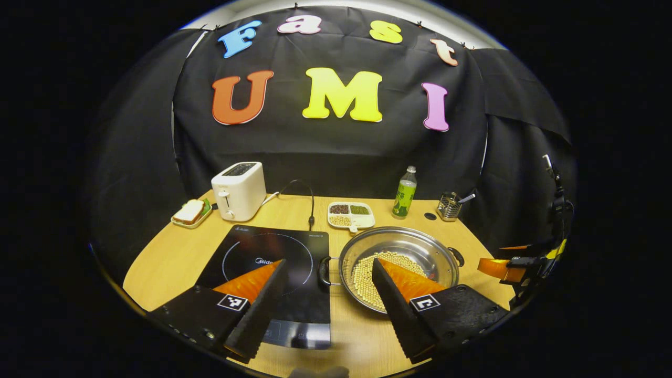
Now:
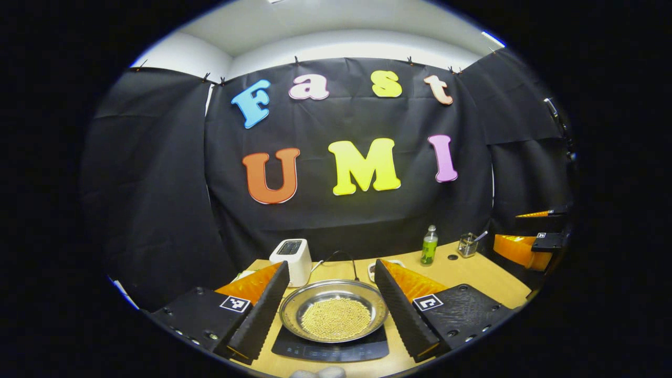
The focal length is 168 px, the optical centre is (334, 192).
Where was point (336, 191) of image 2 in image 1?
[306, 113]
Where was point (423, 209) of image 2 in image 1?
[404, 152]
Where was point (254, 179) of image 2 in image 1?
[220, 101]
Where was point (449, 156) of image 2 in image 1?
[443, 107]
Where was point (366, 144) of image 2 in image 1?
[350, 74]
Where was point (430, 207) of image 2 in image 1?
[412, 151]
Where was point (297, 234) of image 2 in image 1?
[255, 158]
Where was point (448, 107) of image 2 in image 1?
[451, 67]
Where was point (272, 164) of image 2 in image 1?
[242, 86]
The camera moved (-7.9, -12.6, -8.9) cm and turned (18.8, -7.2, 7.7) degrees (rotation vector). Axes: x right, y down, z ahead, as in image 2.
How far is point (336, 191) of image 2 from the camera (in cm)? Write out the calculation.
Match in image 1: (306, 113)
Lens distortion: too large to triangulate
Estimated depth ~ 83.8 cm
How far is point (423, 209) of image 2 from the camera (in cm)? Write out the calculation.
Match in image 1: (404, 152)
Lens distortion: too large to triangulate
Estimated depth ~ 81.9 cm
